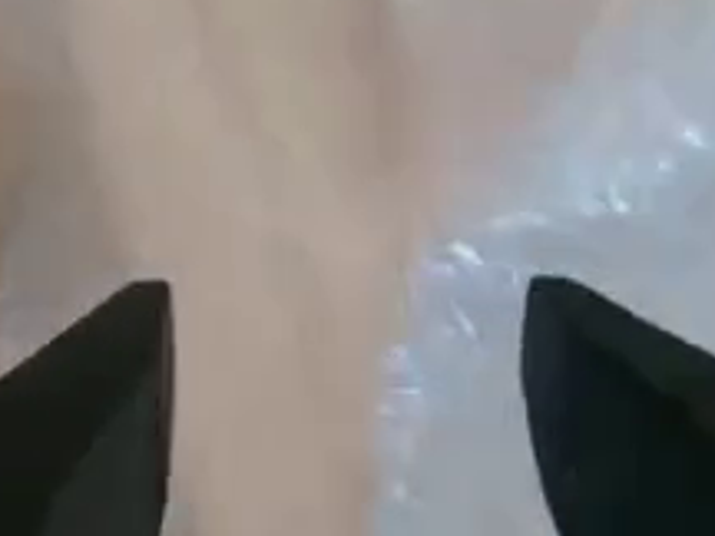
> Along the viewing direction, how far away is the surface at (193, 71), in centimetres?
26.9 cm
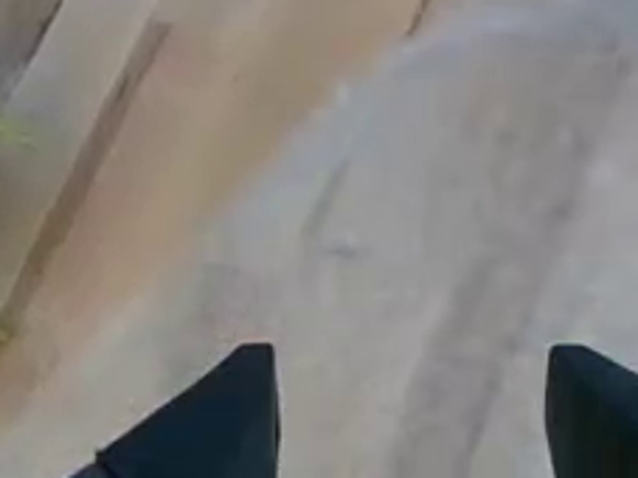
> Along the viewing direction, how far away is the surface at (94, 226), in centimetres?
25.4 cm
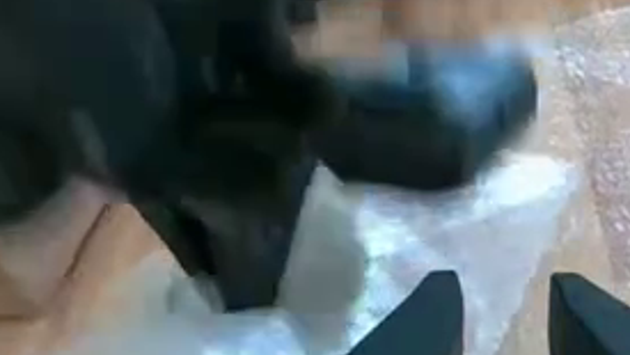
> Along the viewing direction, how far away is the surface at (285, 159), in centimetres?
19.4 cm
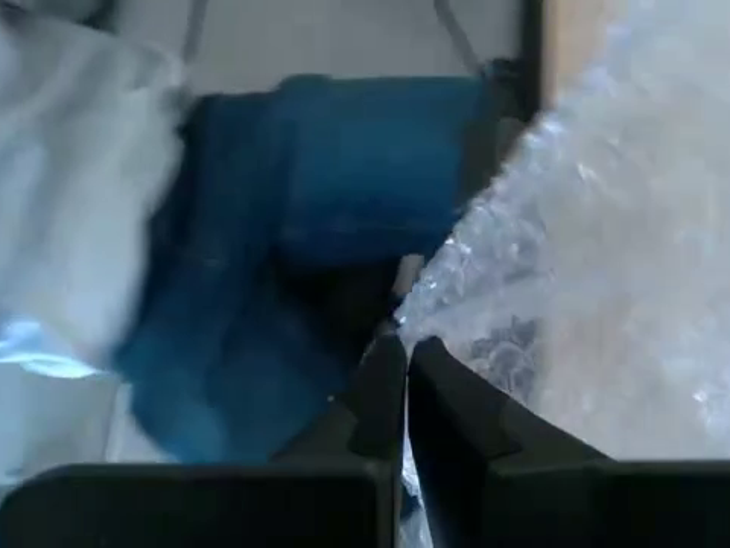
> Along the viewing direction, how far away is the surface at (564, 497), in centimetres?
4.1 cm
